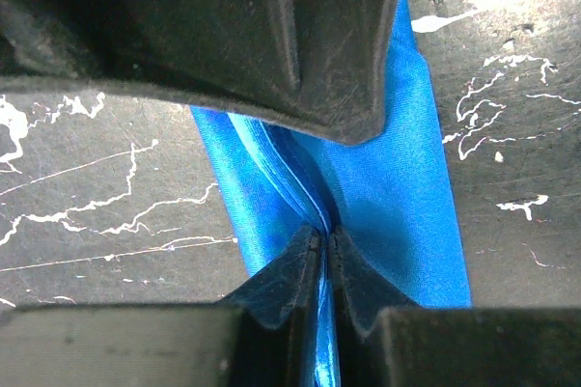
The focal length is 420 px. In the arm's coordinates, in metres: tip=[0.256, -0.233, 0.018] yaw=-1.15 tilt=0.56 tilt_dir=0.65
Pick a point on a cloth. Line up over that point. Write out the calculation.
Cloth: pixel (296, 179)
Going straight down, the gripper lands at: (326, 222)
Offset right in the picture ≈ -0.007 m
Offset up in the picture ≈ 0.022 m
Picture right, in the arm's axes = (cos(yaw), sin(yaw)) = (cos(-1.15), sin(-1.15)) = (0.408, -0.913)
Picture up, in the arm's axes = (-sin(yaw), cos(yaw)) = (0.913, 0.408)
Move = offset right × picture right + offset up × picture up = -0.007 × (0.408, -0.913) + 0.022 × (0.913, 0.408) = (0.017, 0.015) m
Target = tip + move = (0.256, -0.233) + (0.017, 0.015) = (0.273, -0.218) m
Distance to move = √(0.017² + 0.015²) = 0.023 m
Lined up already (within 0.02 m)? 0.023 ≥ 0.02, so no
